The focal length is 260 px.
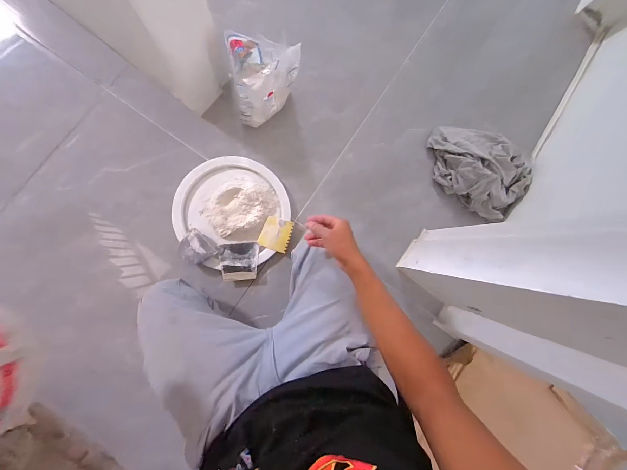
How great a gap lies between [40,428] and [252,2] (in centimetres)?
129.6

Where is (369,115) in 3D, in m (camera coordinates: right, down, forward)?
(0.166, -0.356, 0.787)

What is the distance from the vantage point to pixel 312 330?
497mm

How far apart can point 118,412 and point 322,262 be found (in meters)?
0.680

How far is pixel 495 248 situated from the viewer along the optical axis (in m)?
0.527

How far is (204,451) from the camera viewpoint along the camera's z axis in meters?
0.418

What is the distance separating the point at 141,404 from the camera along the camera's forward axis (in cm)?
71.7

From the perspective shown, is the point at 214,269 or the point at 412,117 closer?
the point at 214,269

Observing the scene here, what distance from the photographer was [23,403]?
23.85 inches

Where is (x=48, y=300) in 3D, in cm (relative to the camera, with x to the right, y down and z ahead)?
(-67.1, 16.5, 67.0)

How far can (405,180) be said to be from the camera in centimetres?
82.9

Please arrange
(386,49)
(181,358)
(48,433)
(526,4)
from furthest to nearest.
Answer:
(526,4) > (386,49) > (48,433) > (181,358)

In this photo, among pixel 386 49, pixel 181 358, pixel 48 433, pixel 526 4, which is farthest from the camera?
pixel 526 4

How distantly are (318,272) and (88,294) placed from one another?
2.089 feet

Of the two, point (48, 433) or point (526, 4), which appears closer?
point (48, 433)

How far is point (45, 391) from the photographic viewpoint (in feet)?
2.102

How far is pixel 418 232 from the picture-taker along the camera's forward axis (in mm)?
816

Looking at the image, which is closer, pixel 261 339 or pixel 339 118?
pixel 261 339

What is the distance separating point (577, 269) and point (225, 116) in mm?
807

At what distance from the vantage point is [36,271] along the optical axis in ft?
2.203

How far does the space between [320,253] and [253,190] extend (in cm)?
27.1

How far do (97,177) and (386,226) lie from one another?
0.843 metres

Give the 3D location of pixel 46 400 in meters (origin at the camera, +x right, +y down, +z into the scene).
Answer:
(-0.646, 0.401, 0.640)
